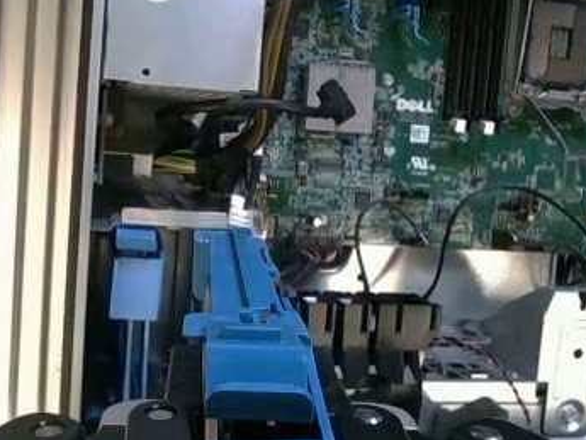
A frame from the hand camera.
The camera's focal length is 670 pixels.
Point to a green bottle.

I can't find the green bottle in this picture.

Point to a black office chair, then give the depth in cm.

I'd need a view that shows the black office chair, and this one doesn't.

